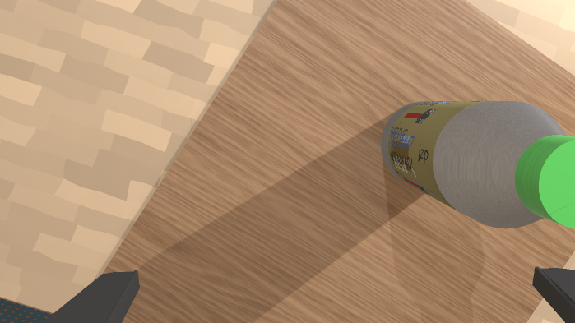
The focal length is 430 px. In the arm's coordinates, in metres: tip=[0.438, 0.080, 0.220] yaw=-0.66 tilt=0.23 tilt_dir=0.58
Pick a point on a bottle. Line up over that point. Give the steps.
Bottle: pixel (503, 163)
Where the gripper would land: (285, 169)
Offset right in the picture ≈ 0.072 m
Offset up in the picture ≈ 0.018 m
Picture right, in the arm's axes = (cos(yaw), sin(yaw)) = (cos(-0.66), sin(-0.66)) = (0.790, -0.613)
Picture up, in the arm's axes = (-sin(yaw), cos(yaw)) = (0.613, 0.790)
Move = offset right × picture right + offset up × picture up = 0.072 × (0.790, -0.613) + 0.018 × (0.613, 0.790) = (0.068, -0.030) m
New position = tip + move = (0.438, 0.080) + (0.068, -0.030) = (0.506, 0.050) m
Length of the move = √(0.068² + (-0.030)²) = 0.074 m
Lined up before moving (within 0.02 m)? 0.074 ≥ 0.02, so no
